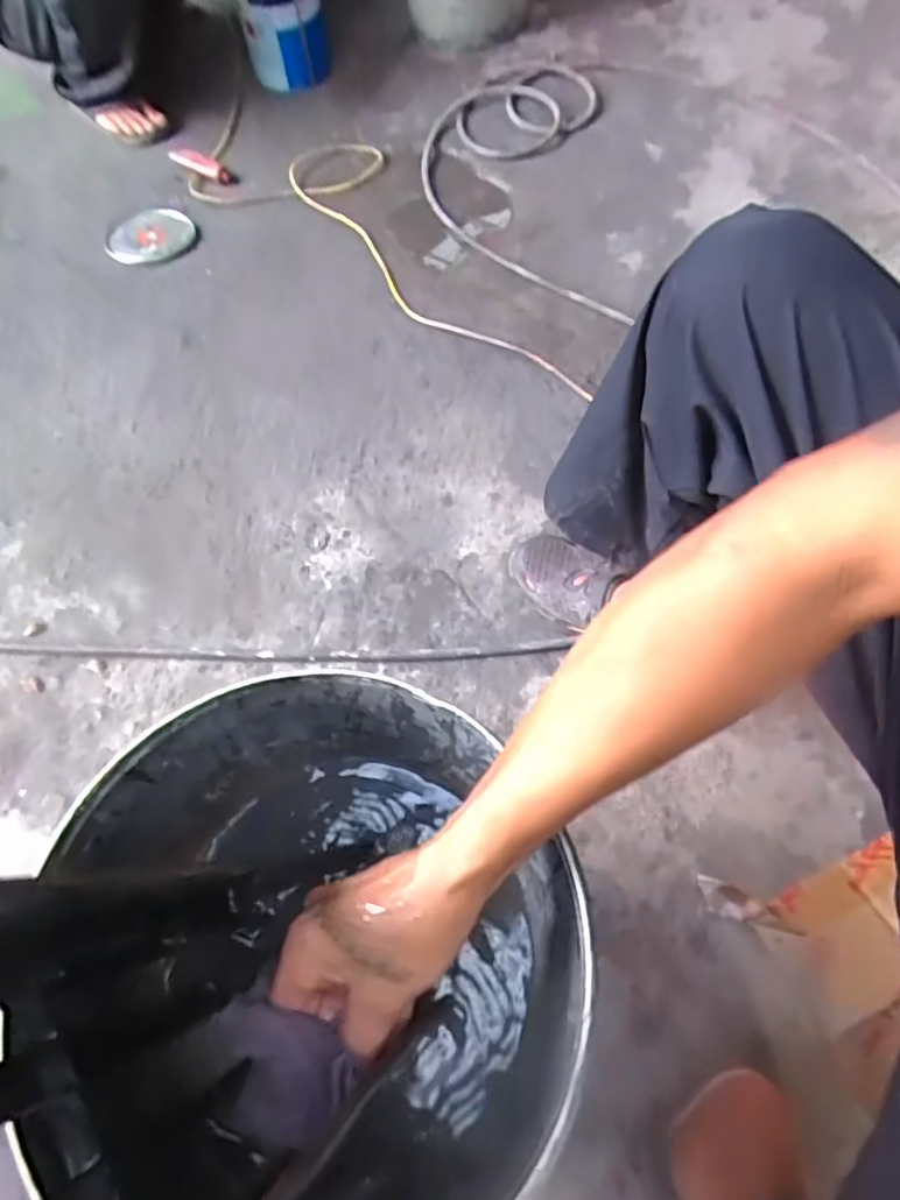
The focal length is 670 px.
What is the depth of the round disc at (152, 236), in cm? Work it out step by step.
Edges: (106, 252), (196, 225)
Physical span ~ 17.2 cm
Span in the image = sqrt((196 - 106)**2 + (252 - 225)**2) = 94 px
Distance = focal length * physical span / span in the image = 670 * 17.2 / 94 = 122.6 cm
